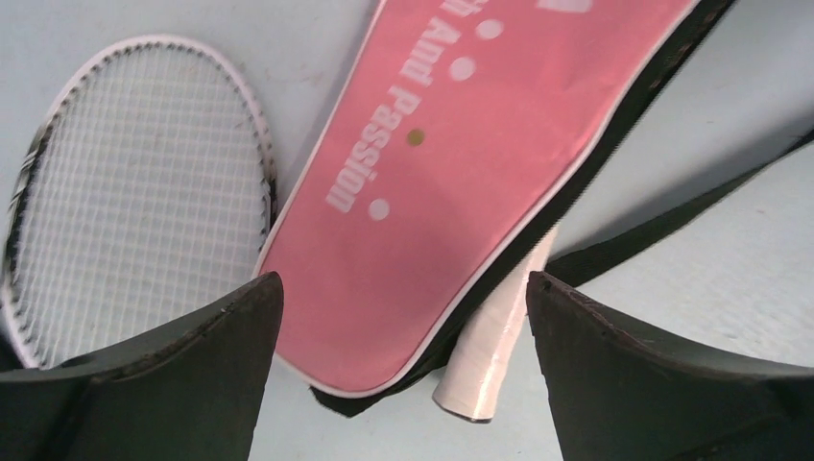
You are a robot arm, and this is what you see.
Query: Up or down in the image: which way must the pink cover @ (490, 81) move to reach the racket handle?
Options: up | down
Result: down
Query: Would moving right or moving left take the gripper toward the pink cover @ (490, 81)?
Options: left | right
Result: right
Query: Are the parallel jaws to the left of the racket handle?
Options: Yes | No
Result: Yes
